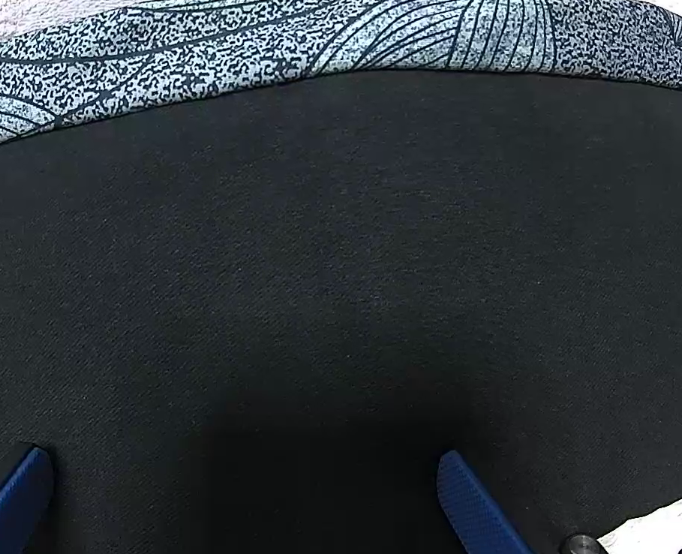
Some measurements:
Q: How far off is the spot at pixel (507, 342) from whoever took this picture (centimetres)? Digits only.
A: 10.4
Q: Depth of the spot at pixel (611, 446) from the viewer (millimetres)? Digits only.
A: 102
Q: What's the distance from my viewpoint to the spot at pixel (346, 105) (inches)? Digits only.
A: 4.5
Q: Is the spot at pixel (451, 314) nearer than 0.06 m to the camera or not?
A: nope
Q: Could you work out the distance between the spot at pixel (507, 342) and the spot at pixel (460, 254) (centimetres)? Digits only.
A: 2.3
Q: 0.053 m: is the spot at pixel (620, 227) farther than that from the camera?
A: yep
